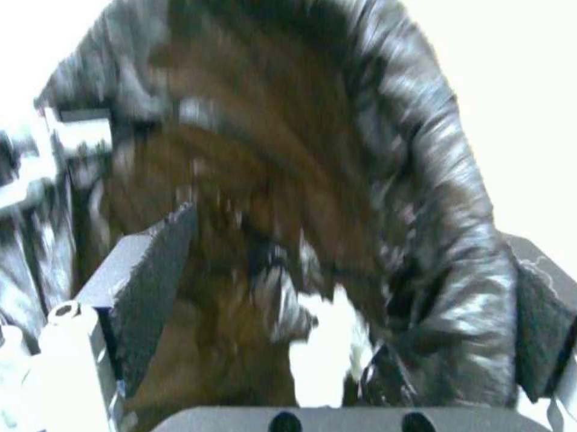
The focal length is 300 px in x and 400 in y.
So how far away from us is the spot at pixel x=57, y=160 in this picture? I need it in centimeters. Answer in a sentence. -> Along the camera's viewing axis, the spot at pixel x=57, y=160 is 21.2 cm out.
Looking at this photo, what's the depth of the spot at pixel x=142, y=140? I need it in centimeters. Answer in a sentence. -> The camera sees the spot at pixel x=142, y=140 at a depth of 22.8 cm.
Quick check: how far is the spot at pixel x=23, y=172 from the spot at pixel x=37, y=148? I need it in centimeters. Answer in a sentence. -> The distance separating the spot at pixel x=23, y=172 and the spot at pixel x=37, y=148 is roughly 1.5 cm.
Need depth of the spot at pixel x=48, y=136 from the camera. I need it in centimeters. Answer in a sentence. -> The depth at the spot at pixel x=48, y=136 is 20.7 cm.
Estimate how far the spot at pixel x=142, y=140 lies from the spot at pixel x=48, y=136 in the physical scene. I need it in centimeters. Answer in a sentence. -> The direct distance between the spot at pixel x=48, y=136 and the spot at pixel x=142, y=140 works out to 6.1 cm.
The spot at pixel x=37, y=148 is how far from the camera? I need it in centimeters. Answer in a sentence. -> The estimated depth of the spot at pixel x=37, y=148 from the camera is 20.6 cm.
How far does the spot at pixel x=23, y=172 lie from the point of view of this shot? I need it in centimeters. Answer in a sentence. -> In camera coordinates, the spot at pixel x=23, y=172 has a depth of 20.2 cm.
